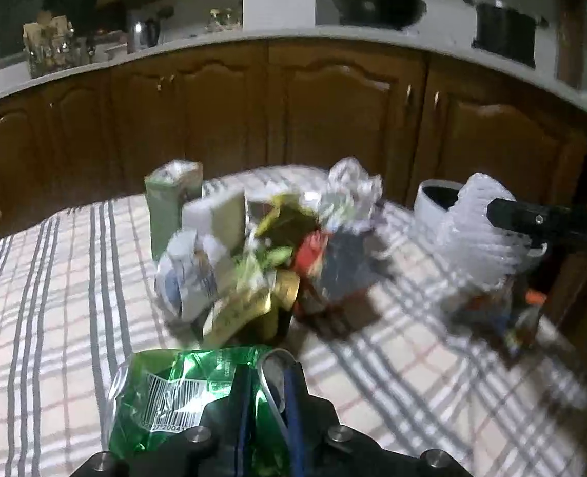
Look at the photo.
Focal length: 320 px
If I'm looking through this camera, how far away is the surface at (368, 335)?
Roughly 22.2 centimetres.
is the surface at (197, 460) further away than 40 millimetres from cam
yep
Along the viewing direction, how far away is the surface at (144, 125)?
The depth is 117.5 centimetres.
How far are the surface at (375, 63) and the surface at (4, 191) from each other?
131.2 centimetres
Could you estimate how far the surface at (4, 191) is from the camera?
About 85.7 centimetres.
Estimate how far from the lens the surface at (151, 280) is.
Depth: 26.1 centimetres.
